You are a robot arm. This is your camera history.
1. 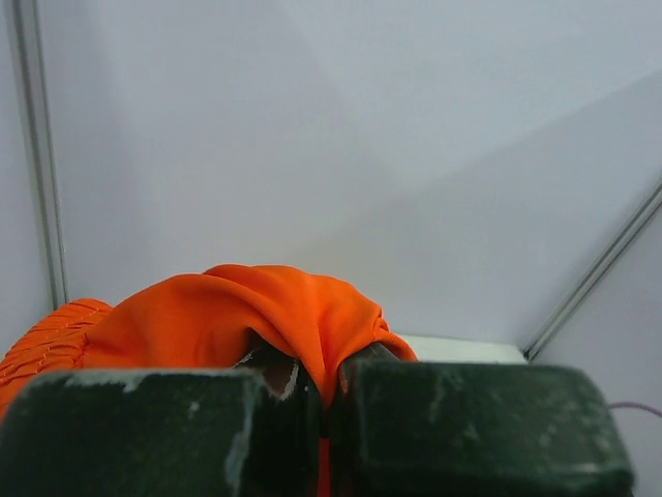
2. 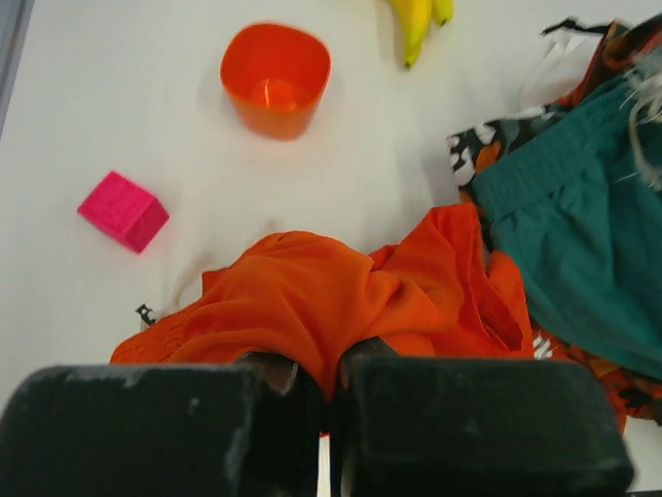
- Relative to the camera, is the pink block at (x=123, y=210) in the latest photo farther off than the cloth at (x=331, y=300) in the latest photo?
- yes
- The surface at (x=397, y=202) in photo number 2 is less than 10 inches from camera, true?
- no
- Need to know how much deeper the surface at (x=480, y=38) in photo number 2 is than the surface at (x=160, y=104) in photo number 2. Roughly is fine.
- about 3 inches
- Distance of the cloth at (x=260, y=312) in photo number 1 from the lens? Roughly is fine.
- about 4 inches
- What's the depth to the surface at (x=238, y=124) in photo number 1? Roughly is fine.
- about 26 inches
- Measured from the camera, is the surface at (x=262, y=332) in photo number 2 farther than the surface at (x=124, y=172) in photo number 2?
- no
